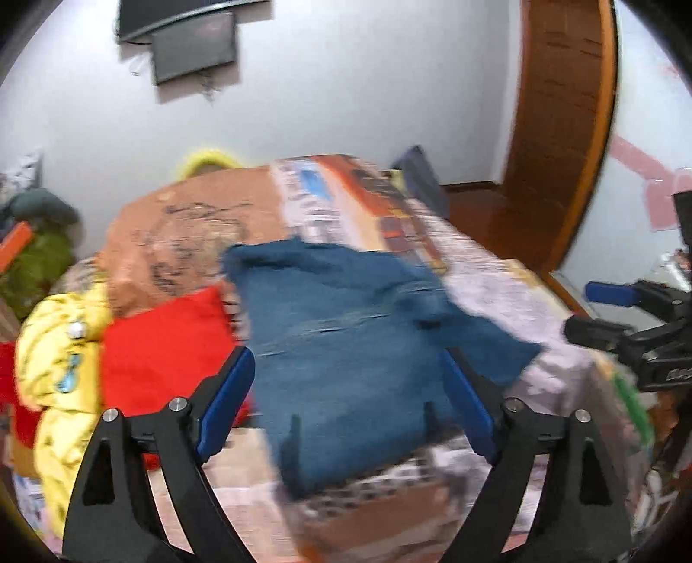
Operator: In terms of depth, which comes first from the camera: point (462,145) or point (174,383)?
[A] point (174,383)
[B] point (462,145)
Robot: [A]
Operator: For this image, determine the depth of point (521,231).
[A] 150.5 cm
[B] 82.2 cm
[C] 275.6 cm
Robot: [A]
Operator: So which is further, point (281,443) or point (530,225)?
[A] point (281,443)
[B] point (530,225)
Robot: [B]
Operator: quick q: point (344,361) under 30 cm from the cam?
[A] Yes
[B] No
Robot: [A]
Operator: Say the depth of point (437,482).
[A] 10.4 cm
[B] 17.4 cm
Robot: [B]
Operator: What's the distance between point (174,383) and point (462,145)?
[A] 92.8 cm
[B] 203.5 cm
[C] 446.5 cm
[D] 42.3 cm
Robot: [B]
